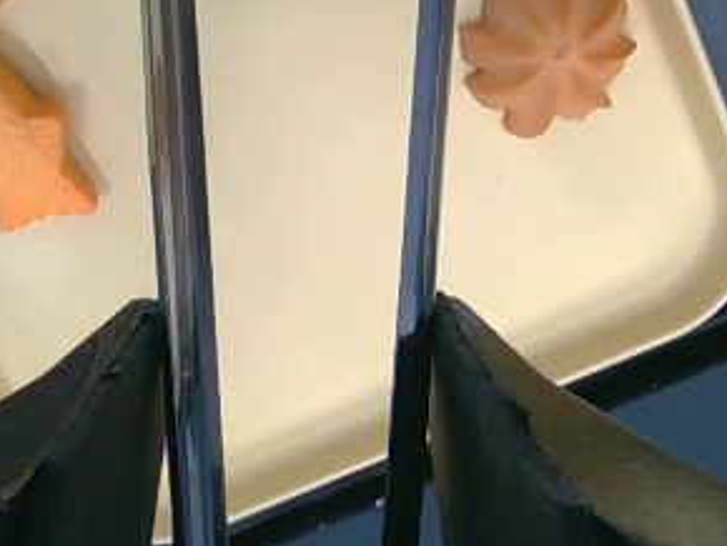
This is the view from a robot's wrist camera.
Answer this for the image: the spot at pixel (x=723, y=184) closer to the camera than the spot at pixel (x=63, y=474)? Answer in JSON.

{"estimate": false}

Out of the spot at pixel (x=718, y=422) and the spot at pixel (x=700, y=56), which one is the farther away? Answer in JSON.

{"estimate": "spot at pixel (x=718, y=422)"}

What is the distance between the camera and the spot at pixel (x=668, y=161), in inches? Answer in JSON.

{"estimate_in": 10.5}

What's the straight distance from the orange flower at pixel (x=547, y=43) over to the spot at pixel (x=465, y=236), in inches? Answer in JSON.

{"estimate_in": 2.4}

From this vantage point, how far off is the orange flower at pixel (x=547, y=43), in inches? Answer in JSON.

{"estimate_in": 9.4}

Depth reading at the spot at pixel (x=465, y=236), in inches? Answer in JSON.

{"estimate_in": 10.8}

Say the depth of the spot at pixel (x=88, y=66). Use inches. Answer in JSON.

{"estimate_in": 9.7}

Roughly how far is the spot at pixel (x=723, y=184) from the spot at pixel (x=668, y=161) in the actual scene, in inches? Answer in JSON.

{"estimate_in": 0.6}

